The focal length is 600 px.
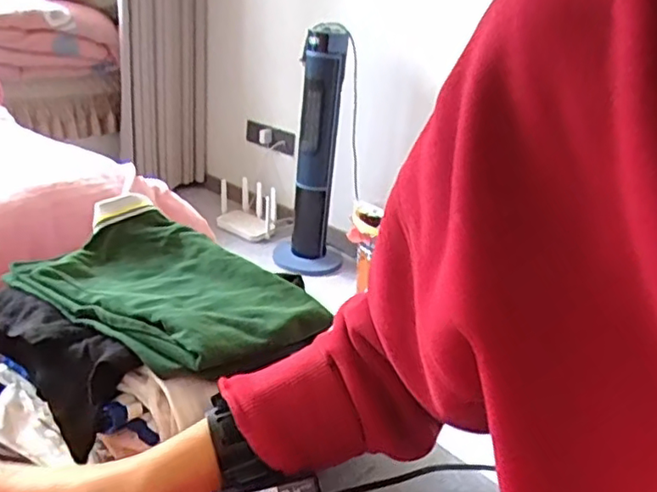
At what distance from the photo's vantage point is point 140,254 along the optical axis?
58.3 cm

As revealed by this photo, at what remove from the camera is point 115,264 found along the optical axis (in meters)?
0.572

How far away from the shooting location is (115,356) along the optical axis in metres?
0.430

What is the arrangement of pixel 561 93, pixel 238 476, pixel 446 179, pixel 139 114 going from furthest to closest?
pixel 139 114, pixel 238 476, pixel 446 179, pixel 561 93

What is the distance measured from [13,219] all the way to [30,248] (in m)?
0.043

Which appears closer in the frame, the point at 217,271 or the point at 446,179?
the point at 446,179

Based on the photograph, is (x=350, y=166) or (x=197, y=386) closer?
(x=197, y=386)

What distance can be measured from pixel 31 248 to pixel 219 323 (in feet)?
1.165

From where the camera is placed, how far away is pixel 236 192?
242.0 cm

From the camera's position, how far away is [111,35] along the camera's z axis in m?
2.133

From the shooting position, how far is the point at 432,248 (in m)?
0.271

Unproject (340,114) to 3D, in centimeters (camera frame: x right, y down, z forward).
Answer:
(3.9, -41.5, 188.9)

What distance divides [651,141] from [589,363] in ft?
0.275

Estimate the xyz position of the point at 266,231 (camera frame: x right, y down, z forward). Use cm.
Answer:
(-22.0, -5.3, 214.8)

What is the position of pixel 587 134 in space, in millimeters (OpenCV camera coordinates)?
(87, -37, 202)

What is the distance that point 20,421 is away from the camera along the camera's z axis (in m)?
0.517

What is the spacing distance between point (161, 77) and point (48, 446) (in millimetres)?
2537

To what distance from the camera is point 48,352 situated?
0.443m

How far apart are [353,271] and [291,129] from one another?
617 mm

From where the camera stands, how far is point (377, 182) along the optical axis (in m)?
2.131

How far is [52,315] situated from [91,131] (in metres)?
1.945

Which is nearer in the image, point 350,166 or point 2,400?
point 2,400

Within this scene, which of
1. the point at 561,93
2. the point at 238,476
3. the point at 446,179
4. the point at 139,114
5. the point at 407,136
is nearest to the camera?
the point at 561,93
